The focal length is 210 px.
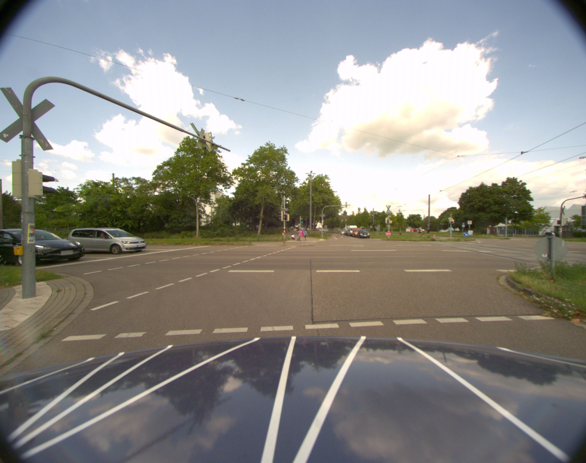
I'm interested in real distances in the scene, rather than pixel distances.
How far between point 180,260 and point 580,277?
14598 mm

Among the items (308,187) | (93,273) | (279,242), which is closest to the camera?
(93,273)

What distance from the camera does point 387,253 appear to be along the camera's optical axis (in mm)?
12647

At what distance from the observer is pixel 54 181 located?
2728cm

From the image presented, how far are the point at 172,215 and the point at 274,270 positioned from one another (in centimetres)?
2912

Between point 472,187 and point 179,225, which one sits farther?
point 472,187

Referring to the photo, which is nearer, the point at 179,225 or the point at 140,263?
the point at 140,263

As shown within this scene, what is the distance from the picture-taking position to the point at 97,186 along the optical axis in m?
29.7

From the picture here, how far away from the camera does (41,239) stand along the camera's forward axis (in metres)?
10.1

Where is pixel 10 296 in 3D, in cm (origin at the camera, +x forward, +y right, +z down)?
(532, -733, 162)

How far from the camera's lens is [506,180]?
4597 centimetres

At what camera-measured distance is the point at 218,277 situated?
23.3 ft

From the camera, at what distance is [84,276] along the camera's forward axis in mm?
7370

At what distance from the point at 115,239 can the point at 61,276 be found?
5.85 metres

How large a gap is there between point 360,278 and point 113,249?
1431cm

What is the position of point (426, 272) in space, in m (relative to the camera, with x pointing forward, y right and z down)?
(7.40, 4.77, 1.37)

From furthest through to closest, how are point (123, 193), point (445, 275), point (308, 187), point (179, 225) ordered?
point (308, 187)
point (123, 193)
point (179, 225)
point (445, 275)

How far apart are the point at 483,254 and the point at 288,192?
23.4 m

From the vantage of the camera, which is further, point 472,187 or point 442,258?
point 472,187

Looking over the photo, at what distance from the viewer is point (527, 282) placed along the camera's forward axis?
207 inches

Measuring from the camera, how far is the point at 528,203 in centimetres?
4363

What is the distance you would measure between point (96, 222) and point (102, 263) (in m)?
28.0

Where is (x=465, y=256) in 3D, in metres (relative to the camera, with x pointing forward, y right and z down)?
(11.33, 9.43, 1.26)
